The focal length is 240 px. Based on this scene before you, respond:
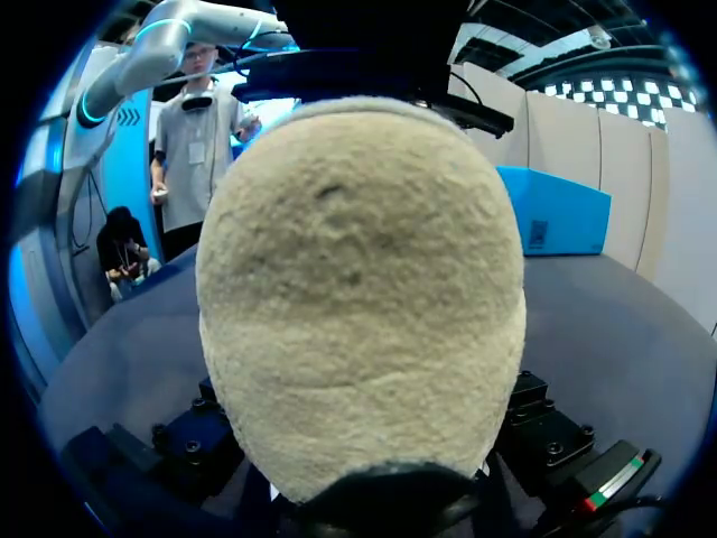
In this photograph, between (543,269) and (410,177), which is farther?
(543,269)

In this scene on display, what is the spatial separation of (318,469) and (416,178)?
65 millimetres

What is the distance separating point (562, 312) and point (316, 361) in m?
0.253

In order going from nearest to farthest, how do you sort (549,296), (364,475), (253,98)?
(364,475) → (253,98) → (549,296)

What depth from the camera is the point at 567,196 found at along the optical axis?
290mm

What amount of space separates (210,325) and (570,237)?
50.1cm

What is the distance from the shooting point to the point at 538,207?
0.297 meters

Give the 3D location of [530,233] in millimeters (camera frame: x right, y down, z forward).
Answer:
(249, -67, 314)

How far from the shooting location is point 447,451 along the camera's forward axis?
4.2 centimetres

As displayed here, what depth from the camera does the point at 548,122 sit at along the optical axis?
1383 millimetres

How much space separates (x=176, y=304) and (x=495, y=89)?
2293mm

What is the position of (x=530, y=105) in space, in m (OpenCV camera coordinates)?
(1.476, -1.607, 1.420)

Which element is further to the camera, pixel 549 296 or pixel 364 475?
pixel 549 296

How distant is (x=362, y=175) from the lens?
4.1 centimetres

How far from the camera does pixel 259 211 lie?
0.137 feet

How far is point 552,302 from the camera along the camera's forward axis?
204 mm

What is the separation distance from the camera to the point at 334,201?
41 millimetres

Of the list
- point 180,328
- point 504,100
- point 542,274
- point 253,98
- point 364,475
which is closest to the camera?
point 364,475

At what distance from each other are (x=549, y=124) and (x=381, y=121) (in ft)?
8.220

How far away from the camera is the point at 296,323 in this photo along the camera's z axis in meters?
0.043

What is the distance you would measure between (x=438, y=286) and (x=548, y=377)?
148 millimetres

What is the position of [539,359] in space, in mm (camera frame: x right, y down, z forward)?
(122, 62, 136)
